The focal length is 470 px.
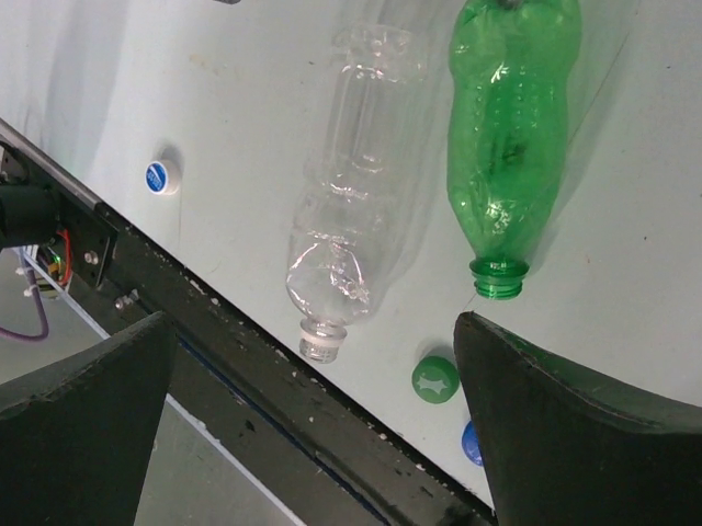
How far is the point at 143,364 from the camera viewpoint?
0.388 ft

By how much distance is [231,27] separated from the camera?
1.165 ft

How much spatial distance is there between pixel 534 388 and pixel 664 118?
0.727 ft

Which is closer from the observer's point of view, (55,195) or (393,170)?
(393,170)

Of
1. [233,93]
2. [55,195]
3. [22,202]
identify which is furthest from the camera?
[55,195]

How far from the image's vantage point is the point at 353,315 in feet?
1.012

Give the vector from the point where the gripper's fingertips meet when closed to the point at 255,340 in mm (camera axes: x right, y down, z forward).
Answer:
(-69, 47, 242)

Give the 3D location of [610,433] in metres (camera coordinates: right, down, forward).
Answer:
(0.038, 0.025, 0.071)

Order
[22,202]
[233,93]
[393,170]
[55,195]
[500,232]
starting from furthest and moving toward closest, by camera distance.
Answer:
[55,195]
[22,202]
[233,93]
[393,170]
[500,232]

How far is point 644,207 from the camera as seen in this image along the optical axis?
10.26 inches

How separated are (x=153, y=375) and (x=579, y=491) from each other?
10.3cm

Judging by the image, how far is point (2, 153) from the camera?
504 mm

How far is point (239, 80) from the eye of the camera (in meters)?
0.360

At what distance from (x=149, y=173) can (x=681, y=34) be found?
373mm

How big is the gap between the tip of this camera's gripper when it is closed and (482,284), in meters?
0.160

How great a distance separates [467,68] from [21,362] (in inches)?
24.32

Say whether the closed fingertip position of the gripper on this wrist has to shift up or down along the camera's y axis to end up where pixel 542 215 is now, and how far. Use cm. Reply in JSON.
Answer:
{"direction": "up", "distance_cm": 4.3}

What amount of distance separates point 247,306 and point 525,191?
240mm

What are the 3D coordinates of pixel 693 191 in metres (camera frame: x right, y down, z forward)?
(0.173, -0.036, 0.251)

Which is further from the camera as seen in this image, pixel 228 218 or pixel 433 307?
pixel 228 218

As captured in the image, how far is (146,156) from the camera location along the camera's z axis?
0.417 m

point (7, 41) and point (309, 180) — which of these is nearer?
point (309, 180)

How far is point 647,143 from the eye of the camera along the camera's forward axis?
0.839 feet

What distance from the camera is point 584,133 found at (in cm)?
26.7

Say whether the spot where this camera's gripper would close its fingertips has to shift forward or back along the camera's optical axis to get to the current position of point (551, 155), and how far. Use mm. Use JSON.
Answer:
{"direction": "forward", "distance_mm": 91}

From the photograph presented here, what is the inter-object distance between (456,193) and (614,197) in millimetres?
83

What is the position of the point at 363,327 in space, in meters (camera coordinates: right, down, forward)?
(0.008, 0.047, 0.346)
